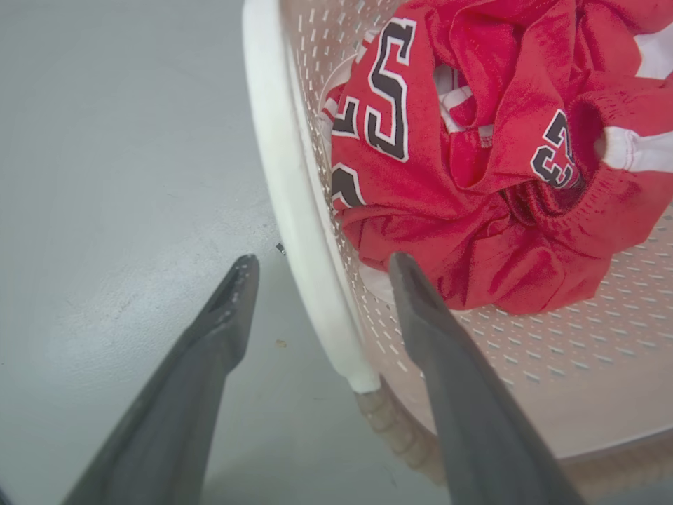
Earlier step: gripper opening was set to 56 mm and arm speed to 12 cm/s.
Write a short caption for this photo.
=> Red sportswear in a laundry basket
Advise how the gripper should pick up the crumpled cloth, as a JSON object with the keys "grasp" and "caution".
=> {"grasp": "pinch a raised fold and lift straight up slowly", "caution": "avoid pinching the container's wall or snagging the fabric on it"}
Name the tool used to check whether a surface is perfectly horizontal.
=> A spirit level
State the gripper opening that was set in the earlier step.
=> 56 mm
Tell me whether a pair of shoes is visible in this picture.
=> No, there are no shoes visible.
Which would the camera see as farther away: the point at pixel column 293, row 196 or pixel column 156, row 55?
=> Pixel column 156, row 55
